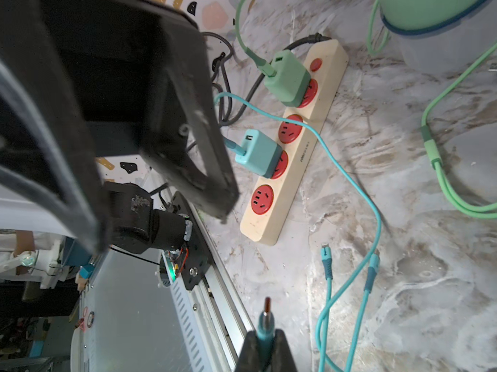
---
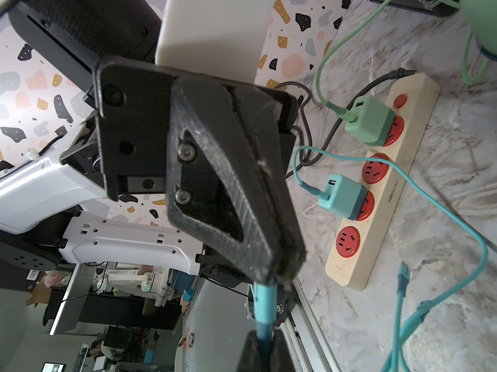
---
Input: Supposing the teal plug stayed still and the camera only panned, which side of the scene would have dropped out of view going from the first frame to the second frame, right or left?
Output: right
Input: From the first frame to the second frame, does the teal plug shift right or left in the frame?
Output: right
